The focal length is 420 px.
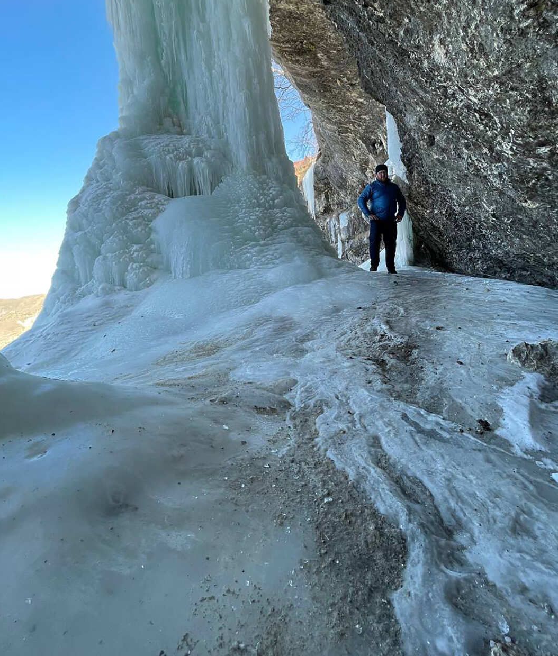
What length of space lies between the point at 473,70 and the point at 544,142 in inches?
28.3

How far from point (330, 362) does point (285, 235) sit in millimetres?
2747

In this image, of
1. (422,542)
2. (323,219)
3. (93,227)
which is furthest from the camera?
(323,219)

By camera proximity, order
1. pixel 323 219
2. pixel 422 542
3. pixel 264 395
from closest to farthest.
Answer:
pixel 422 542 → pixel 264 395 → pixel 323 219

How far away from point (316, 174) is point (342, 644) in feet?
36.2

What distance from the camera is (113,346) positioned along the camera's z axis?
11.9 ft

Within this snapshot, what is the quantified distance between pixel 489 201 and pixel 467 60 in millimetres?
1436

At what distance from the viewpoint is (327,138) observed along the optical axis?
9.59m

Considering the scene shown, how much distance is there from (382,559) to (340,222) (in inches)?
399

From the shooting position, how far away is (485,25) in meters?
2.60

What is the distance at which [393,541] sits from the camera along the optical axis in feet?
4.11

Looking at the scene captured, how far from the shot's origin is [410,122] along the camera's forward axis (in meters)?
4.42

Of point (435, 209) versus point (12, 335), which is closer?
point (435, 209)

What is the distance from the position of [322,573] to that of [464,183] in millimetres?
4108

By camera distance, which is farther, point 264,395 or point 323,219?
point 323,219

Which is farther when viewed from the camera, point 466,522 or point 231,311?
point 231,311

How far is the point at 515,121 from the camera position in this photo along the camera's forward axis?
289 cm

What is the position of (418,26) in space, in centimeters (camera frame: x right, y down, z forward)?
(108, -234, 317)

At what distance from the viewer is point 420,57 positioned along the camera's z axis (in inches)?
134

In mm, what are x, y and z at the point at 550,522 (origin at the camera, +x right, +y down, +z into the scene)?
(824, 590, 1275)

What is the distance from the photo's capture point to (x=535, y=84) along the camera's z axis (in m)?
2.59

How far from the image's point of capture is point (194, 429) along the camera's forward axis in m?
1.74

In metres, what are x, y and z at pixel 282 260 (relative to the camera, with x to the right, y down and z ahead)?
(0.04, -0.76, 4.64)
